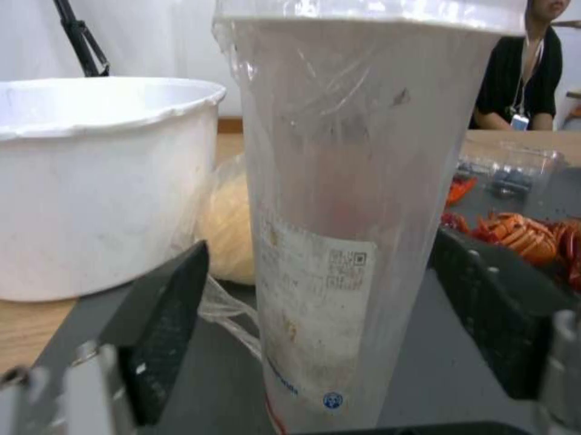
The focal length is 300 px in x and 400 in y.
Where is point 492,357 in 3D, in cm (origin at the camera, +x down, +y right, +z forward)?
(3.1, 6.1, 8.7)

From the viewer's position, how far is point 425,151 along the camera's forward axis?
65 millimetres

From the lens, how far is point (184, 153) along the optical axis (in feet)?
0.664

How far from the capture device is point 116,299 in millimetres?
201

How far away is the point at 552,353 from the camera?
70 millimetres

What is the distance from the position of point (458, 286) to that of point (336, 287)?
0.051 m

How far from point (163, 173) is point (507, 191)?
39.0 centimetres

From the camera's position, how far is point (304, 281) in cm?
8.5

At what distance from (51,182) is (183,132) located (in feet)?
0.248

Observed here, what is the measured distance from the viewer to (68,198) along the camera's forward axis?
165 millimetres

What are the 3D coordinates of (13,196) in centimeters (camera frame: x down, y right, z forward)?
(-1.0, -14.8, 15.5)

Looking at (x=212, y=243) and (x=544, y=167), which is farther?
(x=544, y=167)

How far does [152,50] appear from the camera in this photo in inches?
22.30

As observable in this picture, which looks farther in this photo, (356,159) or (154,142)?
(154,142)

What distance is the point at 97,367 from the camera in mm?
69

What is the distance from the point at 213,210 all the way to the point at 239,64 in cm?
13.2

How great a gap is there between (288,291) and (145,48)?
61.2 centimetres

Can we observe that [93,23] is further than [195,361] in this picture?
Yes

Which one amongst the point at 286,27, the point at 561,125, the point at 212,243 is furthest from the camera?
the point at 561,125

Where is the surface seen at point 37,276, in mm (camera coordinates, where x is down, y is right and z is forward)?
(26, -158, 183)

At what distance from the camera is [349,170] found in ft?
0.215

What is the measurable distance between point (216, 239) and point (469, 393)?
0.518 ft

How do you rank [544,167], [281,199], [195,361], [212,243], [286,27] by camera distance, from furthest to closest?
[544,167] → [212,243] → [195,361] → [281,199] → [286,27]
